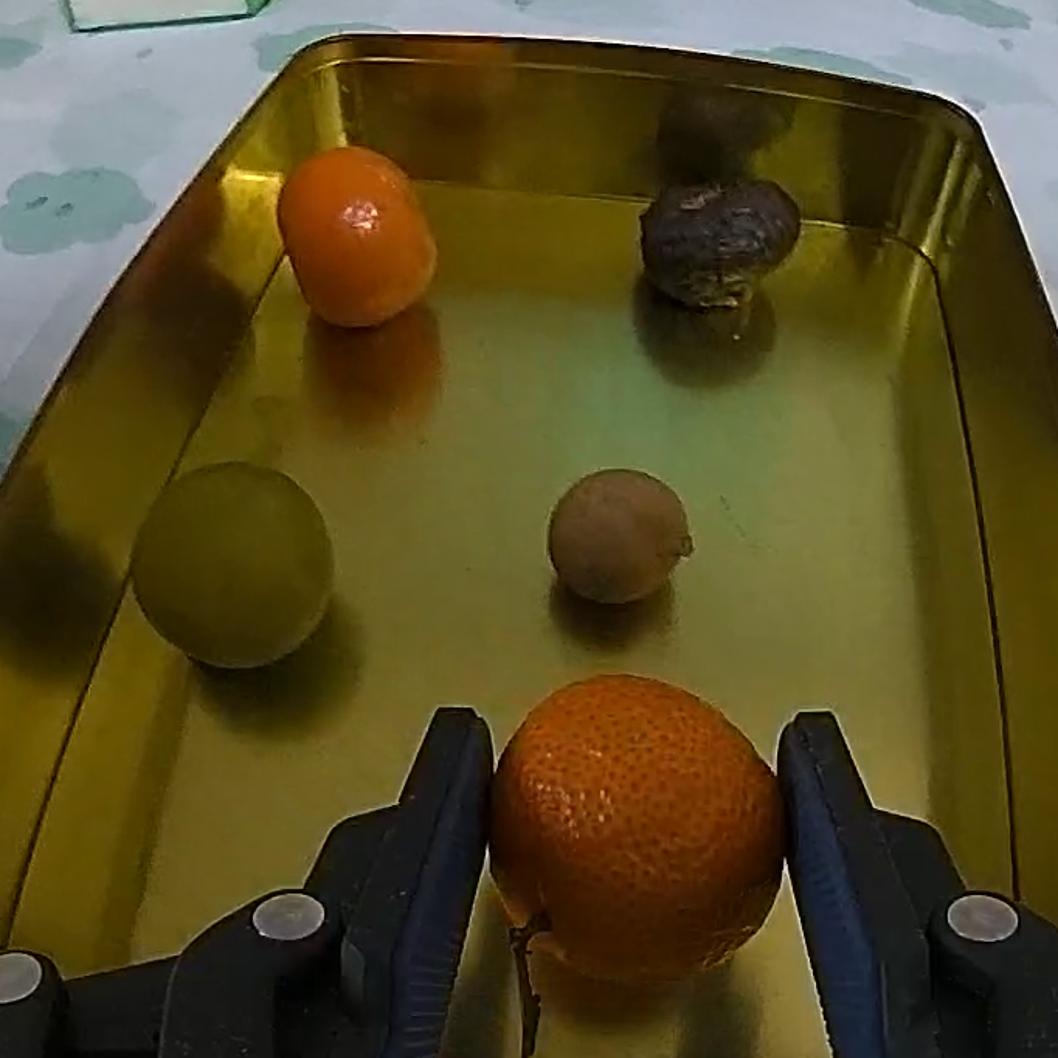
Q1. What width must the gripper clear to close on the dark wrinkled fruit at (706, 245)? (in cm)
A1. 3.6 centimetres.

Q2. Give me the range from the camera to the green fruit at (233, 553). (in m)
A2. 0.149 metres.

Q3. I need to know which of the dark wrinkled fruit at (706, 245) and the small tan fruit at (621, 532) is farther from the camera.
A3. The dark wrinkled fruit.

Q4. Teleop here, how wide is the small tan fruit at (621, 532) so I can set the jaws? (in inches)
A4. 1.0 inches.

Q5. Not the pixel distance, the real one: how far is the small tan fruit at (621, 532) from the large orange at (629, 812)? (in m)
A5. 0.069 metres.

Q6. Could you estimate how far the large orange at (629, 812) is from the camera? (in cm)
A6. 10.6 centimetres.

